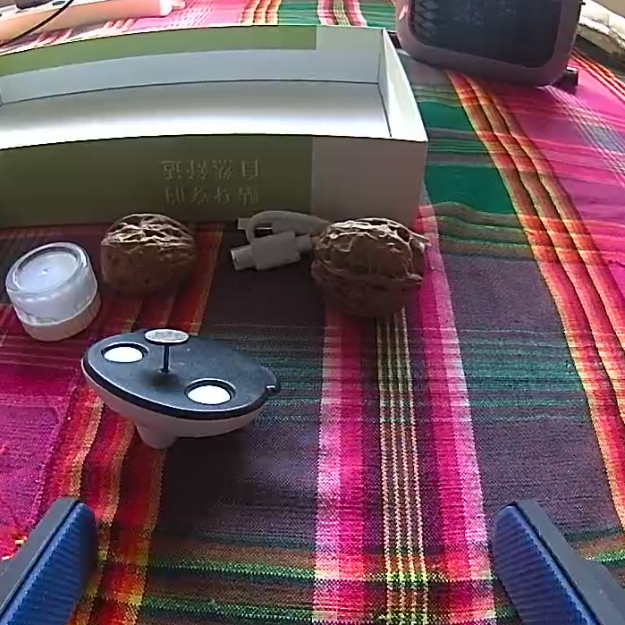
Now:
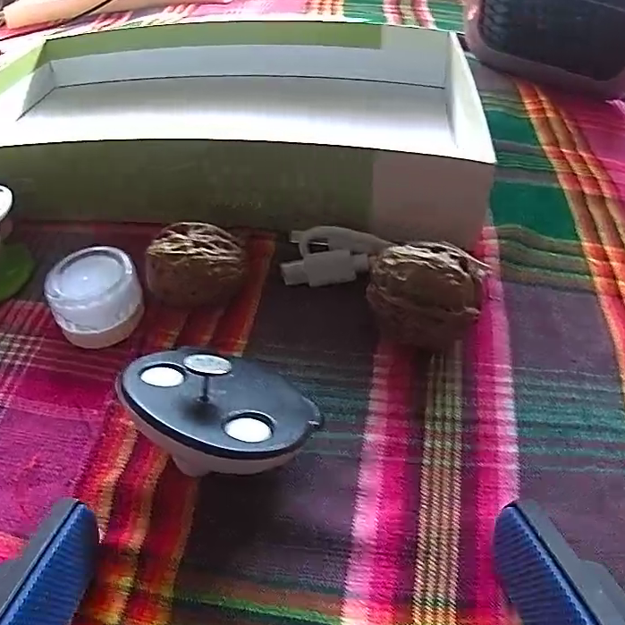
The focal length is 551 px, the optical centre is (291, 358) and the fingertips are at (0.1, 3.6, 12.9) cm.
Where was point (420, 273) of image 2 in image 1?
[362, 243]
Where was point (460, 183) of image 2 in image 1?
[396, 164]
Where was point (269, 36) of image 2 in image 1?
[207, 43]
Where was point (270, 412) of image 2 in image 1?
[229, 379]
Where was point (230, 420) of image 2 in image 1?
[191, 388]
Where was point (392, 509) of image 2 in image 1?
[353, 465]
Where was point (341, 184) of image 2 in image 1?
[282, 172]
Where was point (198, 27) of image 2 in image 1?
[139, 37]
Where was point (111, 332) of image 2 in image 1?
[70, 322]
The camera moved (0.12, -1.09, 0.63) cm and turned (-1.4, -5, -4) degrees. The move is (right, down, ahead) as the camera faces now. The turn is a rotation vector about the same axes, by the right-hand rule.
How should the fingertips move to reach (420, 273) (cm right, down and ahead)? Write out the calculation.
In image 1: (362, 243)
Lens distortion: small
Without the rotation = (362, 243) rotated by (1.4, 5, 4) degrees = (421, 234)
Shift in y = 234 - 273 = -39 px
Pixels from centre = 234 - 358 = -124 px
Depth = (focal length × move down - pixels from centre × move ahead) / shift = (551 × (-1.09) - (-124) × 0.63) / (-39) = (-600.59 - (-78.12)) / (-39) = -522.47 / (-39) = 13.4 cm
Right of the camera = (x - centre x) × depth / focal length = (420 - 291) × 13.4 / 551 = 3.1 cm
Down from the camera = (y - centre y) × depth / focal length = (273 - 358) × 13.4 / 551 = -2.1 cm
Offset = (right, down, depth) - fingertips = (3.1, -2.1, 13.4) - (0.1, 3.6, 12.9) = (3.0, -5.7, 0.5) cm
Between the fingers? no
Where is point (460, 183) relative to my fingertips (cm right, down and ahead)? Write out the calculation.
In image 1: (396, 164)
Lens distortion: significant, but it mostly cancels in the depth
Without the rotation = (396, 164) rotated by (1.4, 5, 4) degrees = (462, 154)
Shift in y = 154 - 183 = -29 px
Pixels from centre = 154 - 358 = -204 px
Depth = (focal length × move down - pixels from centre × move ahead) / shift = (551 × (-1.09) - (-204) × 0.63) / (-29) = (-600.59 - (-128.52)) / (-29) = -472.07 / (-29) = 16.3 cm
Right of the camera ≈ 5.4 cm
Down from the camera ≈ -5.5 cm
Offset = (right, down, depth) - fingertips = (5.4, -5.5, 16.3) - (0.1, 3.6, 12.9) = (5.3, -9.1, 3.4) cm
Between the fingers? no
